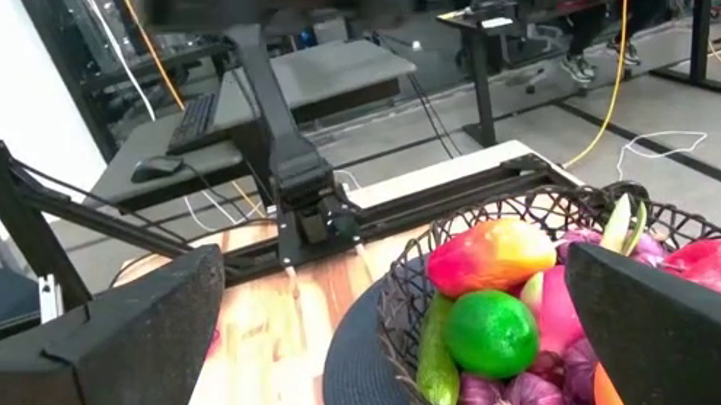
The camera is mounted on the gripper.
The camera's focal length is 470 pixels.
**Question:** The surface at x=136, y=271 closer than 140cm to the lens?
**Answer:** yes

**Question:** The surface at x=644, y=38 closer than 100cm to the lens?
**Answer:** no

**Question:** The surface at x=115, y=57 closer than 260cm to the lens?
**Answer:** no

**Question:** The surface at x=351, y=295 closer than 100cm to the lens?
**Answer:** yes

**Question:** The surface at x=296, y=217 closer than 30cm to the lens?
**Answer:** no

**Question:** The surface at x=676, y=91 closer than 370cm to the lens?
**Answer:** yes

